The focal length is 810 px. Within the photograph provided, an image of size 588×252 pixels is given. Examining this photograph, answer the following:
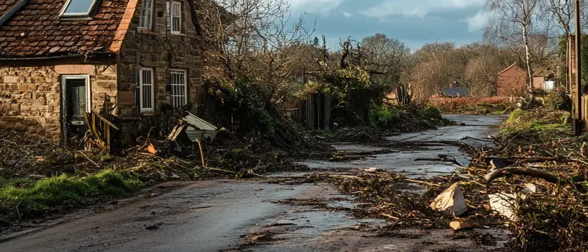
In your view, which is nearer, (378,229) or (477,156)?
(378,229)

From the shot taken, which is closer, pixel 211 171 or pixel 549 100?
pixel 211 171

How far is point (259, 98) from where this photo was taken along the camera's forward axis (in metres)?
26.5

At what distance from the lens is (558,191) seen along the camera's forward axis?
359 inches

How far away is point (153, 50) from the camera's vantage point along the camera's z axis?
23609mm

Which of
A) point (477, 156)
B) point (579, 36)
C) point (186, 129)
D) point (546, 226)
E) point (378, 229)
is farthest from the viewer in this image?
point (579, 36)

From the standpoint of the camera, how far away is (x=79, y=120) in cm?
2198

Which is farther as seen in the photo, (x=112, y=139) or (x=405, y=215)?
(x=112, y=139)

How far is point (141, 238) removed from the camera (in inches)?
398

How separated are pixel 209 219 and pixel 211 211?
859mm

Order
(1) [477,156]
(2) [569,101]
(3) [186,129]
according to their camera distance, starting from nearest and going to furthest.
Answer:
1. (1) [477,156]
2. (3) [186,129]
3. (2) [569,101]

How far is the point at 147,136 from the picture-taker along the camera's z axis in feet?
72.1

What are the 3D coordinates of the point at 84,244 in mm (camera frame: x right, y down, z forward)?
(-2455, 1388, 9797)

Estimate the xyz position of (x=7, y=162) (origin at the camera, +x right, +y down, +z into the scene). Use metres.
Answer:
(-6.32, 0.79, 18.42)

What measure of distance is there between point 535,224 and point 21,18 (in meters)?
18.2

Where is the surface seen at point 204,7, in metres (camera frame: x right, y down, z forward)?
(-3.51, -4.67, 31.98)

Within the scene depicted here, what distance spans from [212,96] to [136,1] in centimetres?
464

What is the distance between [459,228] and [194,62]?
17593 millimetres

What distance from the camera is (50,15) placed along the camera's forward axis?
23012 mm

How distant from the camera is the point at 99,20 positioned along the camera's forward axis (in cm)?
2237

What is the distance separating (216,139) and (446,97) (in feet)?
170

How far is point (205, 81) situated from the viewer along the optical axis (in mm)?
26498

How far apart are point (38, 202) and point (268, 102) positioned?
46.7 ft
